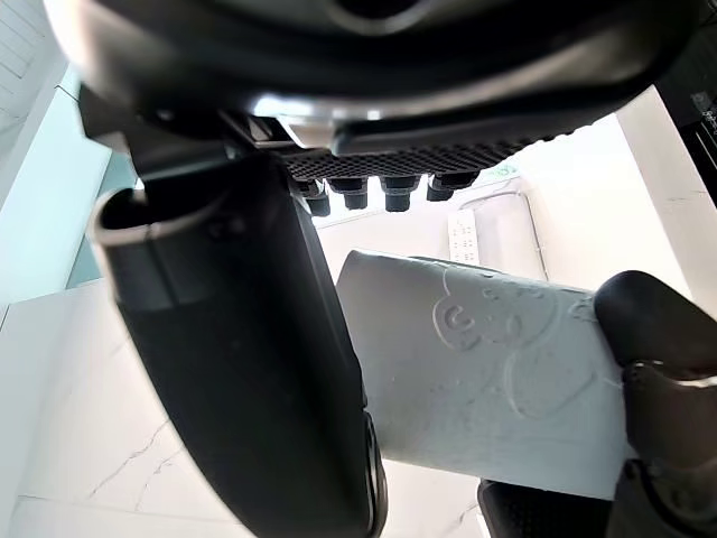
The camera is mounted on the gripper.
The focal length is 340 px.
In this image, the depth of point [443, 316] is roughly 11.8 cm.
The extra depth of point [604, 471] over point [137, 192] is 5.6 cm.
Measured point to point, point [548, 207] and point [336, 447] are 73.6 cm apart.
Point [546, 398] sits 11.2 cm from the camera.
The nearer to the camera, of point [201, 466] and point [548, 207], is point [201, 466].
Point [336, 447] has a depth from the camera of 6.7 cm.
